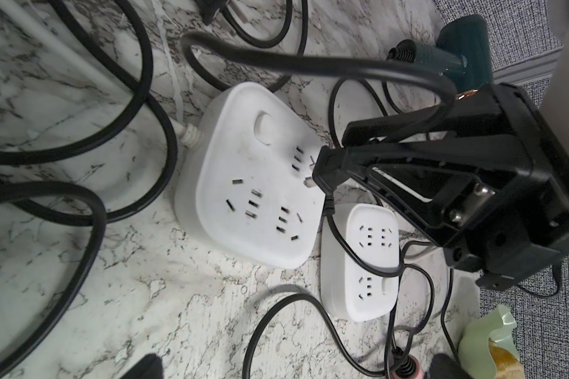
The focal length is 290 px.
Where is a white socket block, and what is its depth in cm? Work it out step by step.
Location: (248, 206)
Edge pixels: (232, 254), (282, 102)
Size in the image = √((282 − 232)² + (254 − 102)²) = 160 px
Physical size ≈ 9.5 cm
Distance from the camera = focal length × physical size / size in the image = 290 × 9.5 / 160 = 17.2 cm
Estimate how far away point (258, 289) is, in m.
0.20
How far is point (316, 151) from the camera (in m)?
0.21
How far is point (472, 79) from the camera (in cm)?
44.5
